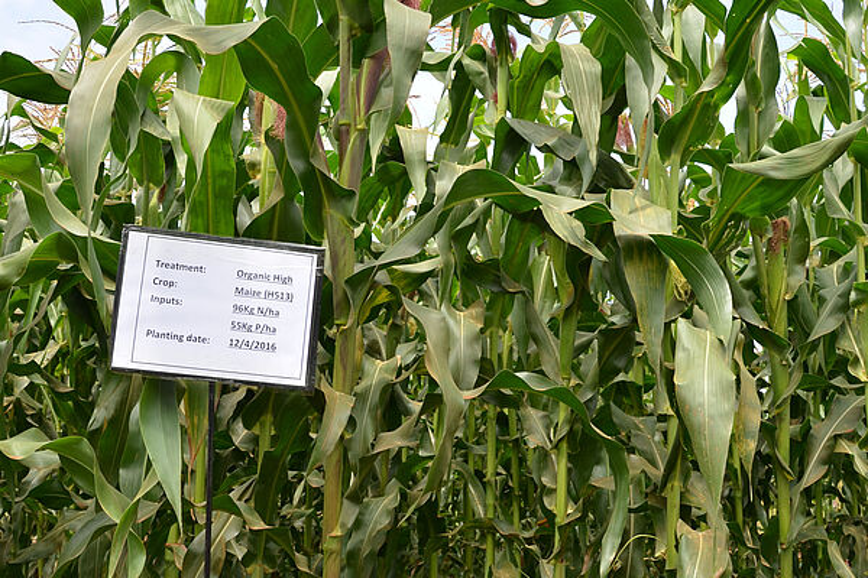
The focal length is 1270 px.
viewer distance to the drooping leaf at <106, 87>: 1.78 metres
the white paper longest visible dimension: 0.30 metres
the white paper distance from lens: 1.99 metres
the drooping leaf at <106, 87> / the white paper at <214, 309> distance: 0.39 metres
